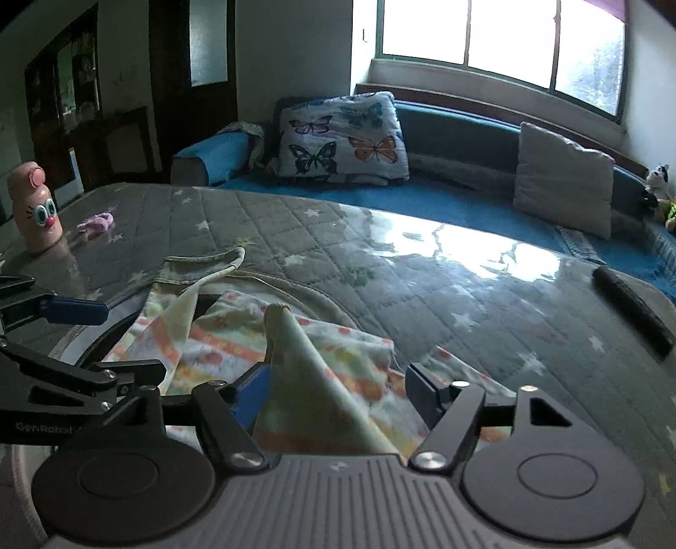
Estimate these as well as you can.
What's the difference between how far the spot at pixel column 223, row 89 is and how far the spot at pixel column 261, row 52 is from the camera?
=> 0.38 metres behind.
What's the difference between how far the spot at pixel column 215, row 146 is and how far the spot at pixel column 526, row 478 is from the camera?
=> 1.22 metres behind.
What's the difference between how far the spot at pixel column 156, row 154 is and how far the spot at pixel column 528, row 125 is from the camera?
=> 0.95 metres behind.
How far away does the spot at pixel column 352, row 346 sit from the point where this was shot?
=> It's 0.24 metres away.
